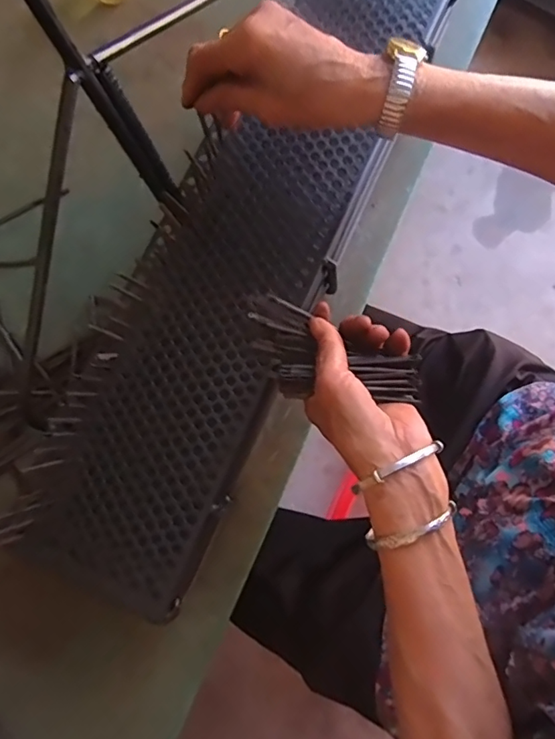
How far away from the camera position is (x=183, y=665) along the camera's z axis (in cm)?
44.9

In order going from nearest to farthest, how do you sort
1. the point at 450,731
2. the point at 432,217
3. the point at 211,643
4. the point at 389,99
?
the point at 450,731 < the point at 389,99 < the point at 211,643 < the point at 432,217

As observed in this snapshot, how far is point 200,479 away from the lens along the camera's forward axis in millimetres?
399

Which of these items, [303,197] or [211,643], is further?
[211,643]

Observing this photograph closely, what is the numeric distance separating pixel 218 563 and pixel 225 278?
0.820ft

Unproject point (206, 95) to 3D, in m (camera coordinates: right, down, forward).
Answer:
(-0.051, -0.198, 0.364)

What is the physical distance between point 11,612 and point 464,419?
0.469 metres

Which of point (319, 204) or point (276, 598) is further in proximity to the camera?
point (276, 598)

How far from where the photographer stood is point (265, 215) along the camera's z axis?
42.3 cm

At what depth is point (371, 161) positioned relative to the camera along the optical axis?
41.9 centimetres

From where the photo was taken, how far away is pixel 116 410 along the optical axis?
0.417m

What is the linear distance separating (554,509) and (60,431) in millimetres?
381

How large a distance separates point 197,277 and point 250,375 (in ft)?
0.307

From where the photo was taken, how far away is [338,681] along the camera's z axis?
50.4 centimetres

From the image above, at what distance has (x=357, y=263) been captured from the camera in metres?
0.489

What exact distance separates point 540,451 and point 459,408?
0.107 meters

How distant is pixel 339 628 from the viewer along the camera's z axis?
503 millimetres

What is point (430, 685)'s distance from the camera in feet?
0.984

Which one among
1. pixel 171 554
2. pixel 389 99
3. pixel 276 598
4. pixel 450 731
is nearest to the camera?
pixel 450 731

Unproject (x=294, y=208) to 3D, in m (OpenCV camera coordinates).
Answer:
(0.014, -0.134, 0.420)

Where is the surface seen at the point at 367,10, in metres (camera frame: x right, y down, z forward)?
(0.081, -0.323, 0.441)

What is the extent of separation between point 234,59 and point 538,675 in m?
0.421
